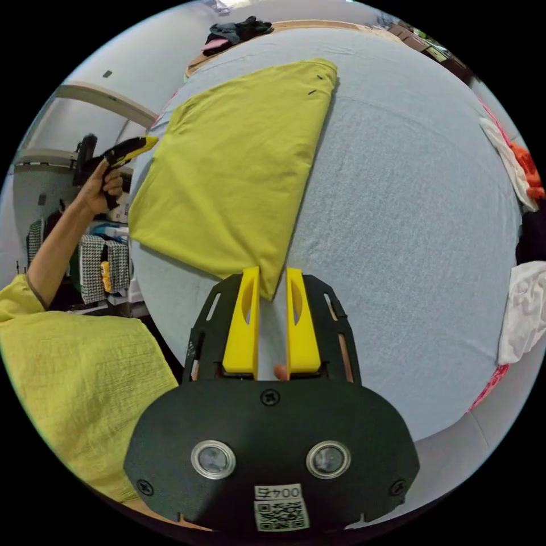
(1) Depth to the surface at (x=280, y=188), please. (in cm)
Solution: 22.9
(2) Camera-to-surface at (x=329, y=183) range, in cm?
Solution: 22.0
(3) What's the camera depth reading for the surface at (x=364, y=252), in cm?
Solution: 21.6
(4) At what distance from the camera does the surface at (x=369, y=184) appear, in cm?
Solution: 20.0
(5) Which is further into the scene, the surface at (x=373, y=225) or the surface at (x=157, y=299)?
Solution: surface at (x=157, y=299)
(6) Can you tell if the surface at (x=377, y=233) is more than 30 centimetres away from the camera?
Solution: no
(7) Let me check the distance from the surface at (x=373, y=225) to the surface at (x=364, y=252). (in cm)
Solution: 4.5
